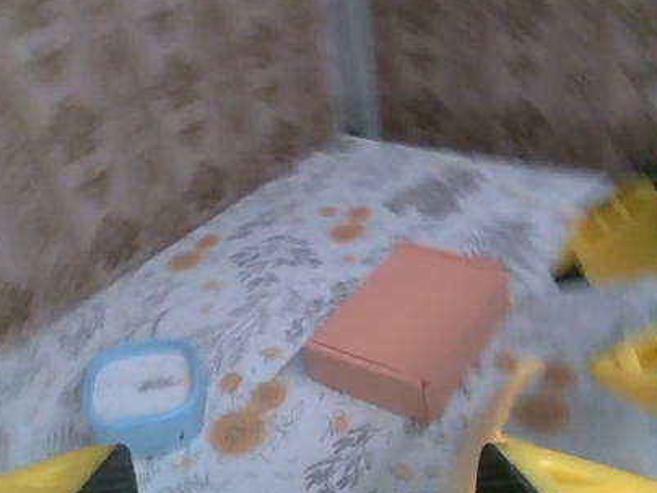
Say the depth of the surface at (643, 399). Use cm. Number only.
27.0
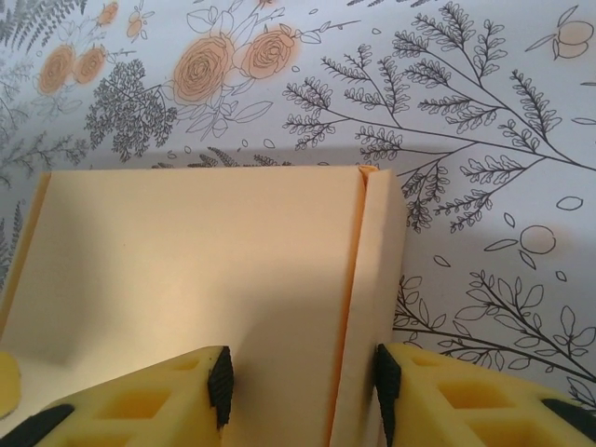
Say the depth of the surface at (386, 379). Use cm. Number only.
8.4
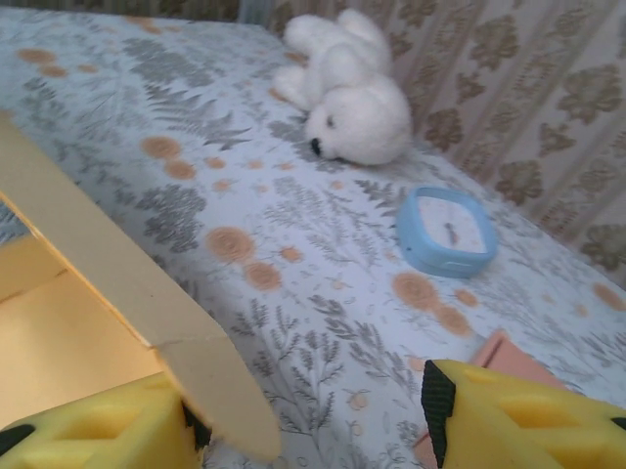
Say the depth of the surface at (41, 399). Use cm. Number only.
19.2
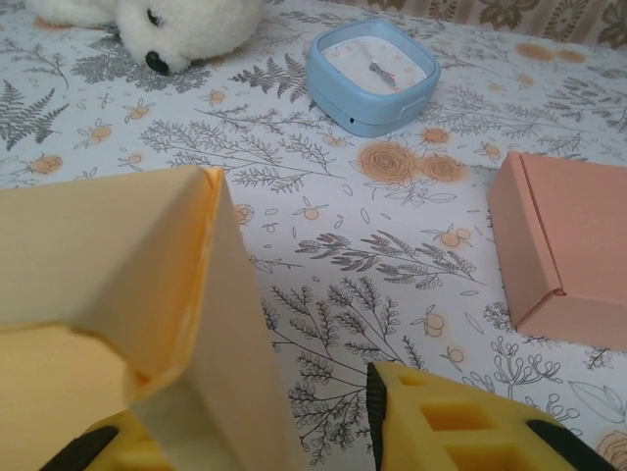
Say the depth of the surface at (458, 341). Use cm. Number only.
20.1
